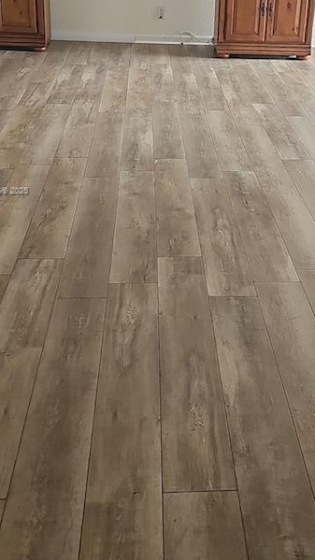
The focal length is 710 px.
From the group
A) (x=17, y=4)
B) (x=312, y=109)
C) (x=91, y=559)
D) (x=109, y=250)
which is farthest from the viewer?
(x=17, y=4)

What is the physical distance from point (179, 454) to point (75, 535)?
0.34 meters

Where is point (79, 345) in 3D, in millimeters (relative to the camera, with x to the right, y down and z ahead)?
(-240, 199, 2278)

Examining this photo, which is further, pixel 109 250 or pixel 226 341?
pixel 109 250

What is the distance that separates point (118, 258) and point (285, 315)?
0.71m

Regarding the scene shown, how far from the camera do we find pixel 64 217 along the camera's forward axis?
310cm

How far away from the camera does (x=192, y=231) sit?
118 inches

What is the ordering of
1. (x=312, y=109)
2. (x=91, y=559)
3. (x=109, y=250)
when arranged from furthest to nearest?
1. (x=312, y=109)
2. (x=109, y=250)
3. (x=91, y=559)

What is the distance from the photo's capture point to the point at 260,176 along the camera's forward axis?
3.58 metres

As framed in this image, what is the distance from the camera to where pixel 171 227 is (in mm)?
3028

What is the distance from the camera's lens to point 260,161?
3775 mm

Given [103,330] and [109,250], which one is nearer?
[103,330]

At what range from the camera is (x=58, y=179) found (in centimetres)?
348

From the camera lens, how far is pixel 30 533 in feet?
5.42

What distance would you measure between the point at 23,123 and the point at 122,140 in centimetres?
68

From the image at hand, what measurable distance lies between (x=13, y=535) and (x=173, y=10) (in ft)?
18.6

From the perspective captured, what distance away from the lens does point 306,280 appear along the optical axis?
2.66 metres

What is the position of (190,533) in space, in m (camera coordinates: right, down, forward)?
(0.08, 0.55, 1.65)

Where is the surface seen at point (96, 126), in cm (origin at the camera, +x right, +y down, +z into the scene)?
(-37, -92, 421)

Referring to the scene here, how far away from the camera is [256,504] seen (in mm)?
1724

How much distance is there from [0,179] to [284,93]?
8.15ft

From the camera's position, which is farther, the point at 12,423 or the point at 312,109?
the point at 312,109

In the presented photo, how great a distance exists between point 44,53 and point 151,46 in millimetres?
1035
